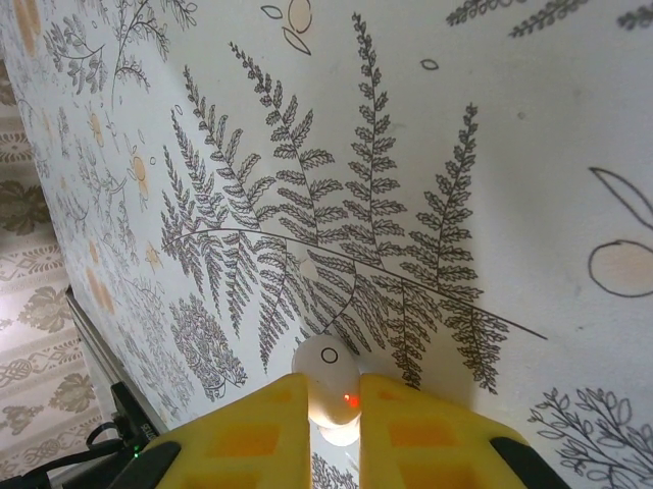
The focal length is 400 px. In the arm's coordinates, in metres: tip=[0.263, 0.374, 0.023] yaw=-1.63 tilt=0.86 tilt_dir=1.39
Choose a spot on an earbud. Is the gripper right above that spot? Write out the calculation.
Earbud: pixel (329, 382)
Spot straight below the gripper: (334, 395)
Offset right in the image ≈ -0.001 m
Offset up in the image ≈ 0.003 m
Image right, in the arm's axes = (cos(yaw), sin(yaw)) = (cos(-1.63), sin(-1.63)) = (-0.059, -0.998)
Image up, in the arm's axes = (-sin(yaw), cos(yaw)) = (0.998, -0.059)
Move = offset right × image right + offset up × image up = -0.001 × (-0.059, -0.998) + 0.003 × (0.998, -0.059) = (0.003, 0.001) m
Goal = tip + move = (0.263, 0.374) + (0.003, 0.001) = (0.266, 0.375) m
Distance to move = √(0.003² + 0.001²) = 0.003 m
Lined up (within 0.02 m)? 0.003 < 0.02, so yes
